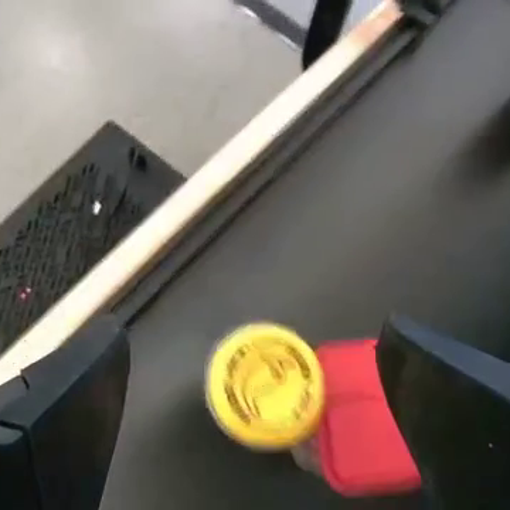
[request] Figure out if the end effector must move up or down in its own image frame to point at the yellow-lidded jar.
[reply] The gripper should go down.
[request] L/R offset to the yellow-lidded jar from the tips?
[reply] From here, 1.2 centimetres to the right.
[request] fingertips to the yellow-lidded jar, forward component along the gripper's pointing direction only?
[reply] The yellow-lidded jar: 6.8 centimetres.
